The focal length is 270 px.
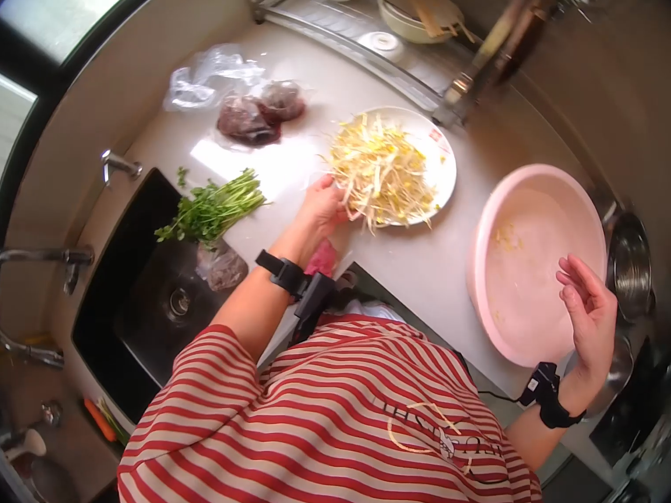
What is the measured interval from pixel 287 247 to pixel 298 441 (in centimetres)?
25.7

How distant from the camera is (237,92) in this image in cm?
41.5

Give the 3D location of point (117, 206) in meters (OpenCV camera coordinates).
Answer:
(-0.527, -0.106, 0.490)

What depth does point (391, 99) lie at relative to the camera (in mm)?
502

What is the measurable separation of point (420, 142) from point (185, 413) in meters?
0.512

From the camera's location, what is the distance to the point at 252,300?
0.308 metres

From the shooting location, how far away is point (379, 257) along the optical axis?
46.7 cm

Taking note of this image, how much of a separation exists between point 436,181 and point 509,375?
439 millimetres

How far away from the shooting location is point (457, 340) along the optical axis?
17.95 inches

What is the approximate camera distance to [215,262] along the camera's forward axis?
62.4 cm

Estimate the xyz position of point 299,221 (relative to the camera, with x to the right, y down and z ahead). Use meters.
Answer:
(-0.048, -0.041, 0.363)

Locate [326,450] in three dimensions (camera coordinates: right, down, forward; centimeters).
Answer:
(-0.6, 12.0, 13.2)

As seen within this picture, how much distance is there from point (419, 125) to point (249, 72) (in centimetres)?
31.5

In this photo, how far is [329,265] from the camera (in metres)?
0.466

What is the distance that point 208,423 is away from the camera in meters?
0.127

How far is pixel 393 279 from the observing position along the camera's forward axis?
1.521 ft
